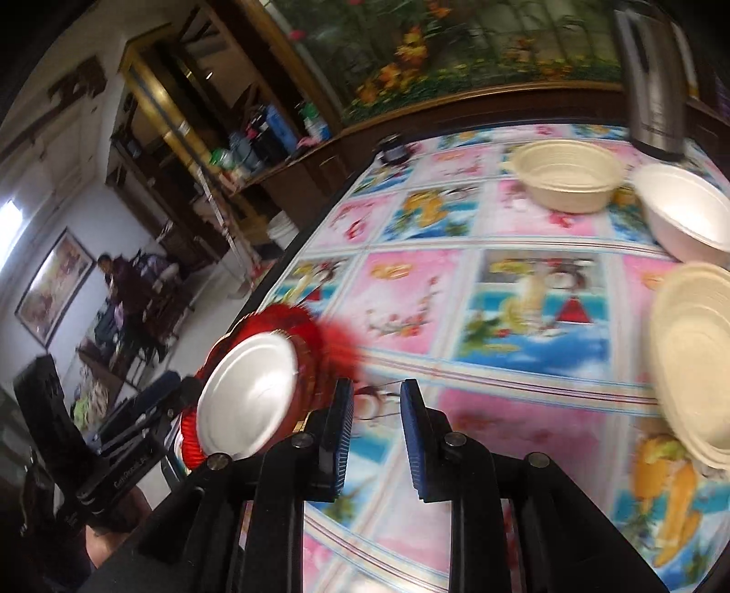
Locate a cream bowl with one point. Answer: column 566, row 176
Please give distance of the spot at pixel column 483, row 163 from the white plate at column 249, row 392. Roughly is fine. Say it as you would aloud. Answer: forty-six centimetres
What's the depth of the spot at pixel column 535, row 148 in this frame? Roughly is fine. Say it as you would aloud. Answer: twenty-seven centimetres
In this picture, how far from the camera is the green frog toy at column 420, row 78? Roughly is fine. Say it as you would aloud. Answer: not found
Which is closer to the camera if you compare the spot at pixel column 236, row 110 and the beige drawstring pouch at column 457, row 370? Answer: beige drawstring pouch not found
